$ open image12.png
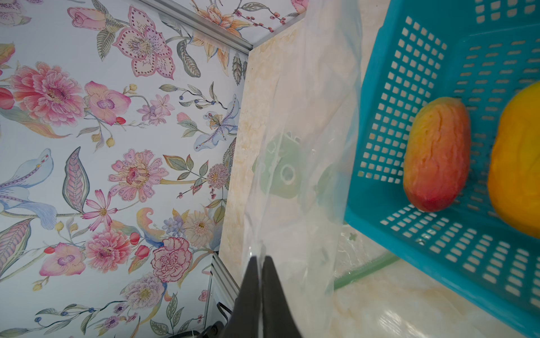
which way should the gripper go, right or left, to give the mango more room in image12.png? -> Left
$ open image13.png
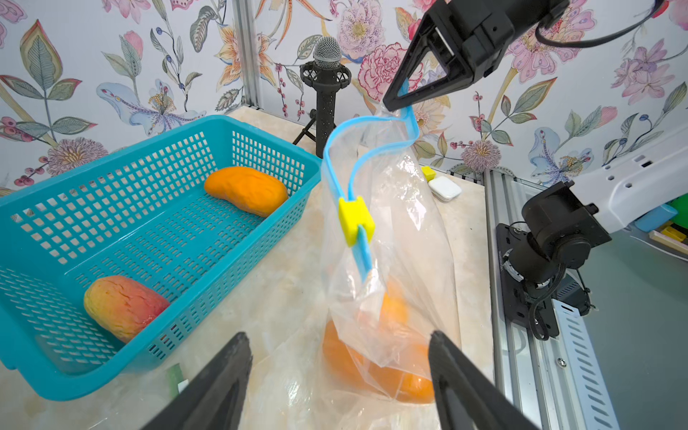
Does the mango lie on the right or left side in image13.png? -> Left
